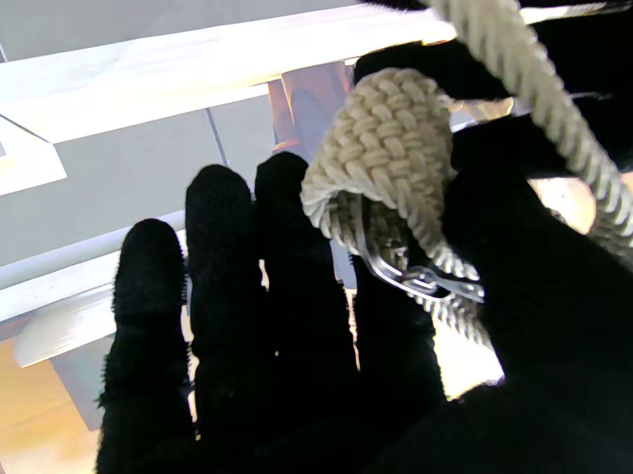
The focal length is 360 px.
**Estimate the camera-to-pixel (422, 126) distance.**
0.080 m

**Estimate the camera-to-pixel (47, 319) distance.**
0.321 m

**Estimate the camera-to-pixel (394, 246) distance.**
0.089 m

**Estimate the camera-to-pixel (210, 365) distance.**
0.090 m

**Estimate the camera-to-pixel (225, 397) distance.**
0.084 m

